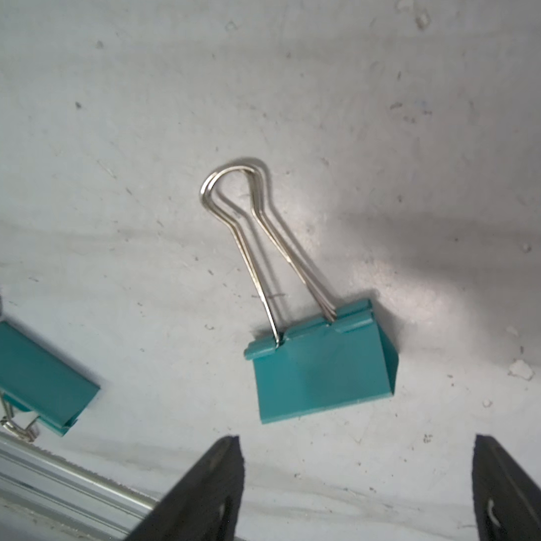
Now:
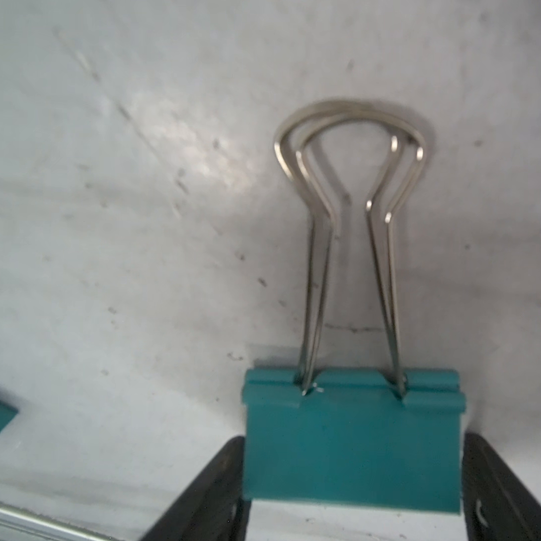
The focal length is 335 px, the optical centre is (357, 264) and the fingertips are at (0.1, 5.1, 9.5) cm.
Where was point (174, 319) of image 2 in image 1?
[171, 305]
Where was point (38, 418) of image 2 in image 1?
[111, 392]
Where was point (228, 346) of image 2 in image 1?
[203, 319]
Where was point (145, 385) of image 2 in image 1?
[165, 357]
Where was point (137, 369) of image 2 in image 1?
[159, 345]
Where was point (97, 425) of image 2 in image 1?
[144, 395]
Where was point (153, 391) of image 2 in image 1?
[170, 361]
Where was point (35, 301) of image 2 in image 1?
[101, 304]
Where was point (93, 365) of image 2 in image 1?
[135, 345]
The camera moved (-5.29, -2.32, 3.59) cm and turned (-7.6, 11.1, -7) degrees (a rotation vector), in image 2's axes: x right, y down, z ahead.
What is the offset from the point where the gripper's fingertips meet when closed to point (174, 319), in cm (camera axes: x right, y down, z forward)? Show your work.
In image 1: (171, 305)
Lens distortion: small
Without the rotation = (171, 305) rotated by (7.6, -11.1, 7) degrees = (74, 232)
Disparity in x = 74 - 174 = -100 px
Pixels from centre = 74 - 357 = -283 px
Depth = (focal length × move right - pixels from centre × move ahead) / disparity = (335 × (-5.29) - (-283) × 3.59) / (-100) = (-1772.15 - (-1015.97)) / (-100) = -756.18 / (-100) = 7.6 cm
Right of the camera = (x - centre x) × depth / focal length = (174 - 357) × 7.6 / 335 = -4.2 cm
Down from the camera = (y - centre y) × depth / focal length = (319 - 264) × 7.6 / 335 = 1.2 cm
Offset = (right, down, depth) - fingertips = (-4.2, 1.2, 7.6) - (0.1, 5.1, 9.5) = (-4.3, -3.9, -1.9) cm
Between the fingers? no
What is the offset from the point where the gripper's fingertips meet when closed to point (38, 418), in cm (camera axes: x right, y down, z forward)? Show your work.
In image 1: (111, 392)
Lens distortion: small
Without the rotation = (111, 392) rotated by (7.6, -11.1, 7) degrees = (-8, 323)
Disparity in y = 323 - 418 = -95 px
Pixels from centre = 323 - 264 = 59 px
Depth = (focal length × move down - pixels from centre × move ahead) / disparity = (335 × (-2.32) - 59 × 3.59) / (-95) = (-777.2 - 211.81) / (-95) = -989.01 / (-95) = 10.4 cm
Right of the camera ≈ -10.0 cm
Down from the camera ≈ 4.5 cm
Offset = (right, down, depth) - fingertips = (-10.0, 4.5, 10.4) - (0.1, 5.1, 9.5) = (-10.1, -0.6, 0.9) cm
Between the fingers? no
